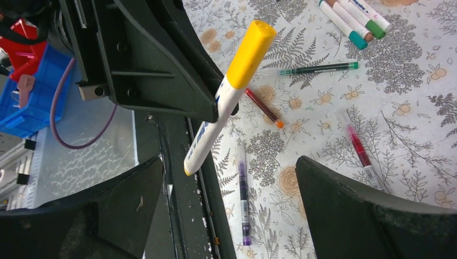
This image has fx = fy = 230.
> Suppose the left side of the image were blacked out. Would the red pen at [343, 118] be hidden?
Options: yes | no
no
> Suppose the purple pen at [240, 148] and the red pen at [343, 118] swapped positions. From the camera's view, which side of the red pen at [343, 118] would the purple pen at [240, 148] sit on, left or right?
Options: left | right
right
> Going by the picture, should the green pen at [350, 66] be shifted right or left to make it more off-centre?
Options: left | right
right
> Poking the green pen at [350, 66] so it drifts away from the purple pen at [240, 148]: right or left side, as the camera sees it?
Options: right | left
left
